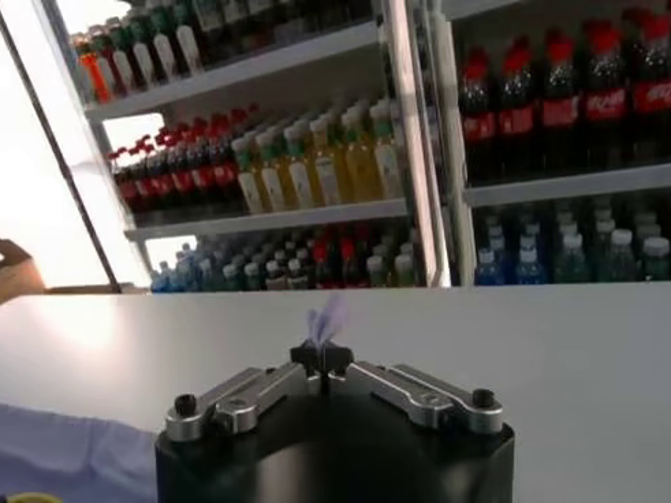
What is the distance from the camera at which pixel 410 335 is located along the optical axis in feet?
1.346

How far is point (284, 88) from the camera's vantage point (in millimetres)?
1337

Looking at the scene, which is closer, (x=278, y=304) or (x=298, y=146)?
(x=278, y=304)

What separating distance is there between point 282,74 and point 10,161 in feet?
6.276

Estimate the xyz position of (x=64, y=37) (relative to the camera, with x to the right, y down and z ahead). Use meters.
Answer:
(-1.176, -0.928, 1.894)

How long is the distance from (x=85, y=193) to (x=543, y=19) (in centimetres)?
211.7

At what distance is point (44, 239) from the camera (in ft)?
8.287

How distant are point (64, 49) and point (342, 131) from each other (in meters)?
1.607

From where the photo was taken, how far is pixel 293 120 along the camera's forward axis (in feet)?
3.837

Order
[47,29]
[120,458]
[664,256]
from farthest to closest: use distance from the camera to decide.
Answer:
[47,29] > [664,256] > [120,458]

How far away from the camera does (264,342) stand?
1.499 ft

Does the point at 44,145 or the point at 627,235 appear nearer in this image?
the point at 627,235

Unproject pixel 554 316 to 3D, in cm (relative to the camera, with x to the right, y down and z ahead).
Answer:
(18.2, 5.4, 38.9)

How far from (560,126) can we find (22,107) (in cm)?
241.0

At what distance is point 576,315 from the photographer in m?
0.385

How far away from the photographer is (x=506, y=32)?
3.641ft

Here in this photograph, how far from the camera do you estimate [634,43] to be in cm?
80.1

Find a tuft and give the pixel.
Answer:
[327, 320]
